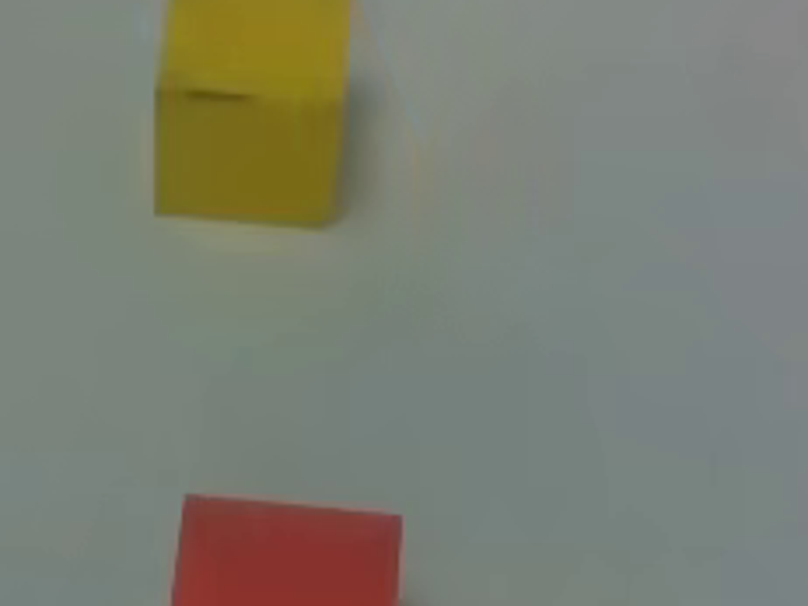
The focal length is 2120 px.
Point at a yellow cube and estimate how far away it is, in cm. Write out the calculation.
Location: (253, 78)
Endpoints: (158, 85), (343, 100)
Size in the image = √((343 − 158)² + (100 − 85)²) = 186 px
Actual size ≈ 3.9 cm
Distance from the camera = focal length × actual size / size in the image = 2120 × 3.9 / 186 = 44.5 cm
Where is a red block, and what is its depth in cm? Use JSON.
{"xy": [285, 593], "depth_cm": 37.7}
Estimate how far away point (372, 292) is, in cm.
47.2
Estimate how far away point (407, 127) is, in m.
0.50
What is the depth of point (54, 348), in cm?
46.2
